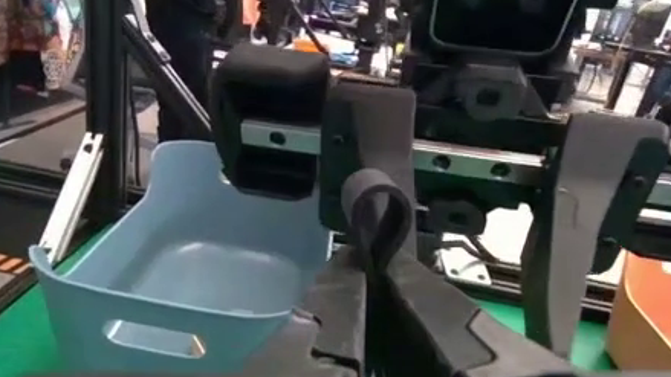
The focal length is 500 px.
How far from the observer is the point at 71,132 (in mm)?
2937

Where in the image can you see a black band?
[376, 212]

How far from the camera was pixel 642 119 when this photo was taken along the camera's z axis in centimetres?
14.8

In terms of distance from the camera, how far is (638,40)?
14.305 ft

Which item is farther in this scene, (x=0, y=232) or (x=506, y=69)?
(x=0, y=232)

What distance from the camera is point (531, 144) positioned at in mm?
172

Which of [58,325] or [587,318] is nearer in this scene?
[58,325]

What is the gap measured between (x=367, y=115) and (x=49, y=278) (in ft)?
0.741

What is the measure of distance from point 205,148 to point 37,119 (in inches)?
117.23

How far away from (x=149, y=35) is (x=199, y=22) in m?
1.406

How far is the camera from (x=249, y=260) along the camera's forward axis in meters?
0.542

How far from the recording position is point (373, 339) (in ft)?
0.313

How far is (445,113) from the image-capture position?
0.174 m

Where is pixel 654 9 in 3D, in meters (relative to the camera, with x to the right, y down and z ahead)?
(2.690, -1.507, 4.255)

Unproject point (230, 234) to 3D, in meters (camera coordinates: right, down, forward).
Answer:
(-0.118, 0.051, 0.549)

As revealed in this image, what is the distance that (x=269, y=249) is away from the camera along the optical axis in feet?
1.803

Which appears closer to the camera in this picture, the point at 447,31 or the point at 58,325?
the point at 447,31

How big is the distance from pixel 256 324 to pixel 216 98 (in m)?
0.149
